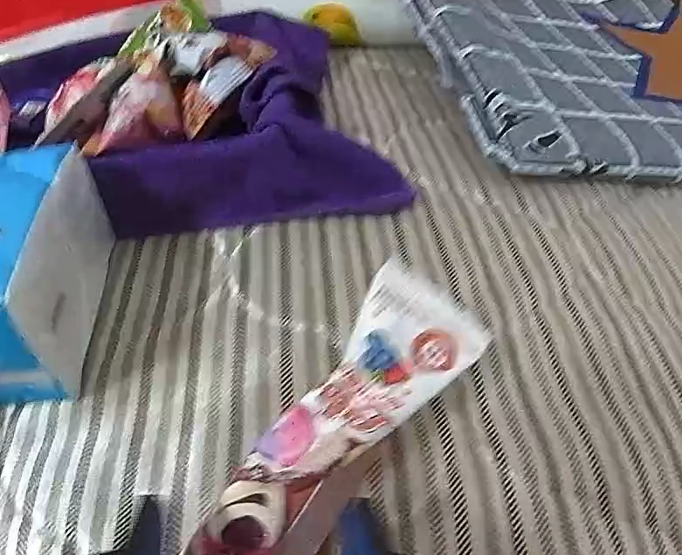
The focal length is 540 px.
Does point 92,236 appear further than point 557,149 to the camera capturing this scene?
No

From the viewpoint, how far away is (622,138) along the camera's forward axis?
0.26 metres

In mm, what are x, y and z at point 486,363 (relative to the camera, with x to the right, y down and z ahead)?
(50, 28, 178)

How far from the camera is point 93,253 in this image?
19.2 centimetres

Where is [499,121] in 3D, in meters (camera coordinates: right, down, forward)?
(0.080, -0.079, 0.254)

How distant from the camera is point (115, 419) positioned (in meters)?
0.16

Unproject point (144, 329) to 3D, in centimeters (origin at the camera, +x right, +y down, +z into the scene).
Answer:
(-7.1, 1.8, 18.6)

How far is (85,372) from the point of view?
0.17m

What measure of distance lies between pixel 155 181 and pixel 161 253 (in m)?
0.03

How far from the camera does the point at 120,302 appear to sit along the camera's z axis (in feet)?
0.65

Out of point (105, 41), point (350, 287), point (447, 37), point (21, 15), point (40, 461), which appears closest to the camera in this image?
point (40, 461)

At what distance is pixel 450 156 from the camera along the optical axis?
0.27m

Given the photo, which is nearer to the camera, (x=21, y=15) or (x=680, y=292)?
(x=680, y=292)

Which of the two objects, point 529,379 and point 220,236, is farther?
point 220,236

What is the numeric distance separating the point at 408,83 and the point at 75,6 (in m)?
0.28

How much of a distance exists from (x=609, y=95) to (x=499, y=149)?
0.10 meters

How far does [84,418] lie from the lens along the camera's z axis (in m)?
0.16

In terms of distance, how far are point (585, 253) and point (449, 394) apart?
0.341 feet

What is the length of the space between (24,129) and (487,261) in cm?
27.2

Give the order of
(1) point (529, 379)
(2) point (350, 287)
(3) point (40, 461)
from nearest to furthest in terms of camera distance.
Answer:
(3) point (40, 461) < (1) point (529, 379) < (2) point (350, 287)

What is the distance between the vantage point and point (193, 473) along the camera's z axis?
145mm

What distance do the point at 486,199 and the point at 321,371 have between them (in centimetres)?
12.6

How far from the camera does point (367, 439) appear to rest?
138 mm
